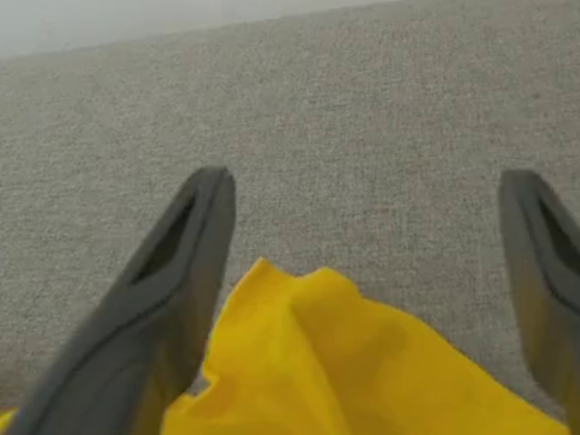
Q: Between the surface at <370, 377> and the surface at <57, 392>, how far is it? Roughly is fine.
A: Around 109 millimetres.
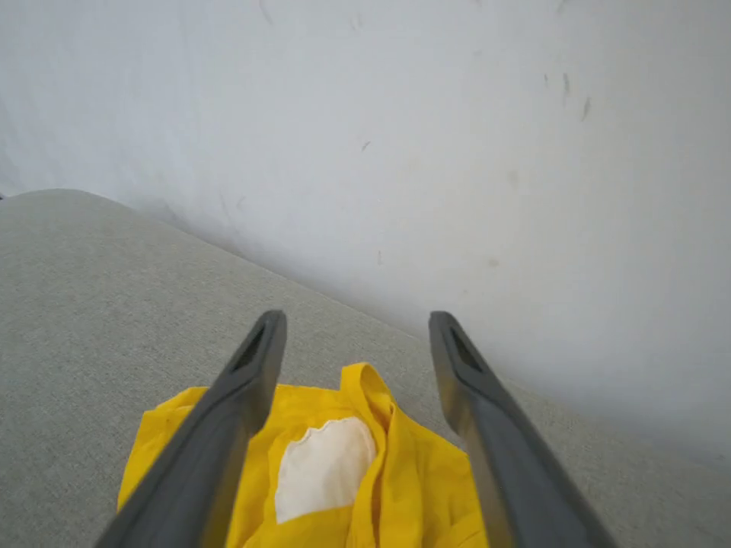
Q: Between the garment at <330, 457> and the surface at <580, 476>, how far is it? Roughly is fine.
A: Around 169 millimetres.
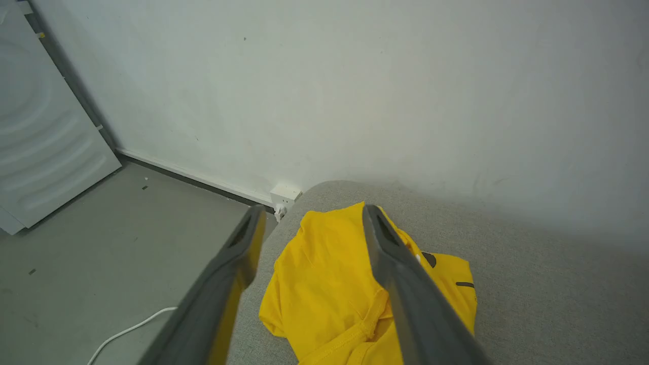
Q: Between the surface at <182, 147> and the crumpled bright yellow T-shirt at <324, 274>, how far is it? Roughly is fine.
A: Around 837 millimetres.
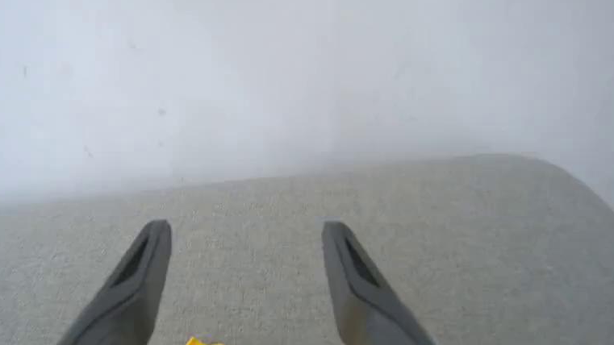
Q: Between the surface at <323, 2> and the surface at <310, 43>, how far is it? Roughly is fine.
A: Around 45 millimetres.
